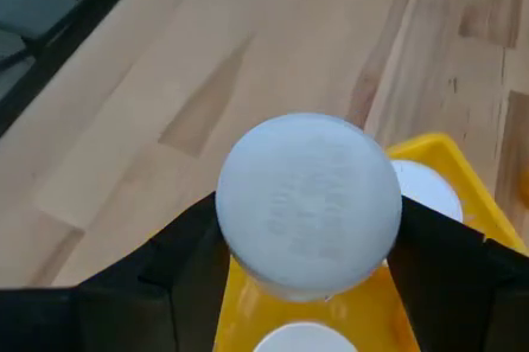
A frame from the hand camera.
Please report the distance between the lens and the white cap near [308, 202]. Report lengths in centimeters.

About 9.0 cm.

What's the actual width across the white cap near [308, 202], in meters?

About 0.043 m.

